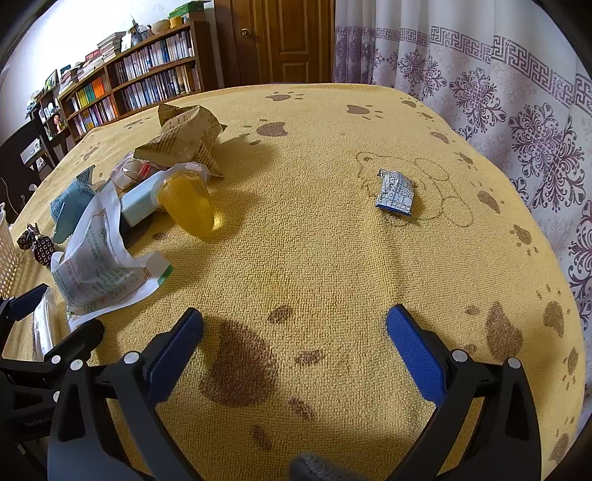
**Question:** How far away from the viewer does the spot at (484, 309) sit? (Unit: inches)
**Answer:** 4.1 in

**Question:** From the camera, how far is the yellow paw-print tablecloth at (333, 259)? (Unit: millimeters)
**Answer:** 132 mm

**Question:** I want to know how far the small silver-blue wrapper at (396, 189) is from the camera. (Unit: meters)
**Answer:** 0.150 m

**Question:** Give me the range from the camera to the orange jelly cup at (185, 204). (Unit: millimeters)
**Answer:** 134 mm

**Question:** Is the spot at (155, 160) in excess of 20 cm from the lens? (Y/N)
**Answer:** N

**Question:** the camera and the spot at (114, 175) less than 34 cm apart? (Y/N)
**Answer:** Y

